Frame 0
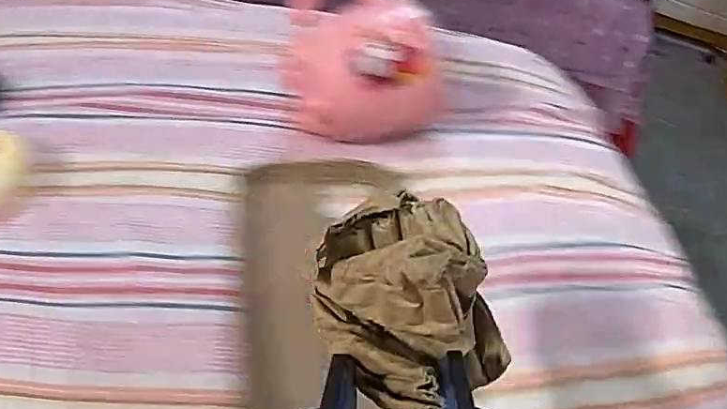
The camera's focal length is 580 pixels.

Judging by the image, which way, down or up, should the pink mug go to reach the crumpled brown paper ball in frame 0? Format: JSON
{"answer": "down"}
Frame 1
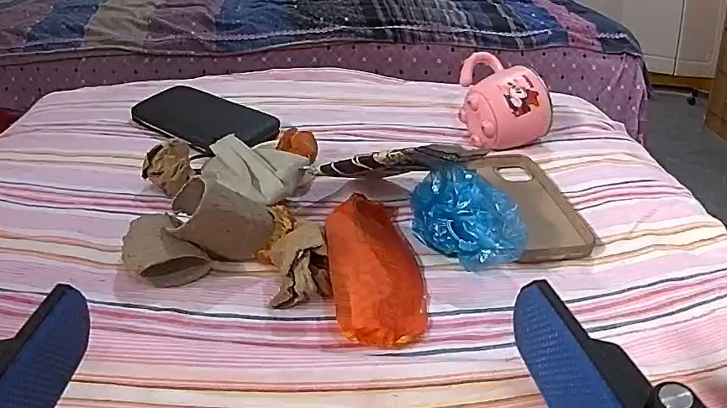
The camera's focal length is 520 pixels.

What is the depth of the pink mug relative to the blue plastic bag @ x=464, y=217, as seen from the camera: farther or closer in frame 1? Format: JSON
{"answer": "farther"}
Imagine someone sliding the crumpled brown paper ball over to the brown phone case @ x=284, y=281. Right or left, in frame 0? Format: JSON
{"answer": "left"}
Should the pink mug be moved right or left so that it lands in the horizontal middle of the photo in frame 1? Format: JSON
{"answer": "left"}
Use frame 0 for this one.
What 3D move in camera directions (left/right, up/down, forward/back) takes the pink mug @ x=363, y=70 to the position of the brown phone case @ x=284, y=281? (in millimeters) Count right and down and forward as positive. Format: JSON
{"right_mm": -31, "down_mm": 102, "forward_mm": -45}
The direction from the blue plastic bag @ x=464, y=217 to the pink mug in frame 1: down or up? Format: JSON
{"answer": "up"}
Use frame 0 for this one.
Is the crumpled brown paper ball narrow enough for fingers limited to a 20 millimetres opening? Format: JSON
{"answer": false}
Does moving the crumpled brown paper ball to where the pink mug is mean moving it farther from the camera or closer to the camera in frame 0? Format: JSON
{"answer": "farther"}
